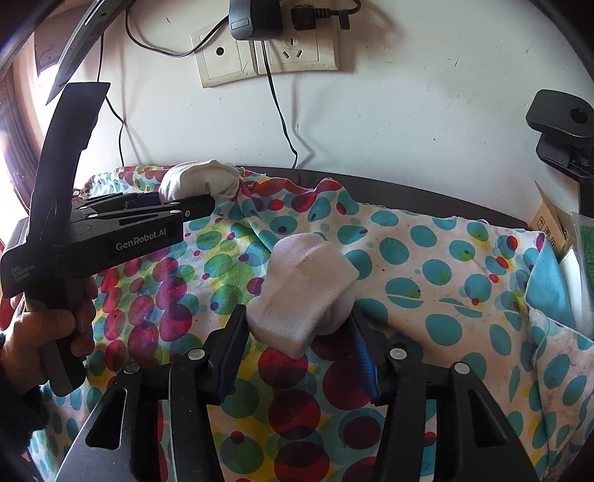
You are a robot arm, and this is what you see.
Input: Measure the surface at column 450, row 213 to the surface at column 304, row 231, straight line. [mm]
Output: 145 mm
Input: Locate any cloth with one point.
Output: column 446, row 297
